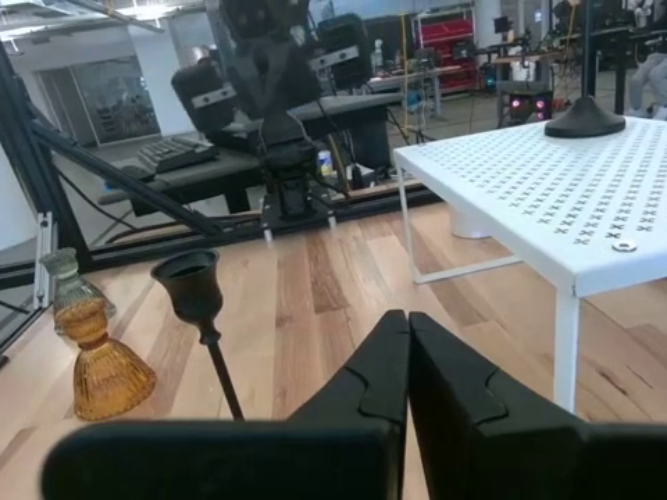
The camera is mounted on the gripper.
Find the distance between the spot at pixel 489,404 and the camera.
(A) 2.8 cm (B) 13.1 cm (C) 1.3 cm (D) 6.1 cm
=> D
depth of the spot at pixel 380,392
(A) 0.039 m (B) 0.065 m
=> B
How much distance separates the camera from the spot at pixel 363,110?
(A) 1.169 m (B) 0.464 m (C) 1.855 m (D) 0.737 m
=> A
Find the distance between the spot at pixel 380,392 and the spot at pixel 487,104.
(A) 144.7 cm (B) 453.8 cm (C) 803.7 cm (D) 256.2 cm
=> B
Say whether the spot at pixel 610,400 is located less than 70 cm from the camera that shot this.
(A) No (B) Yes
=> B
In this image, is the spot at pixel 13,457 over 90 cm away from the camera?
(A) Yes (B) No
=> B
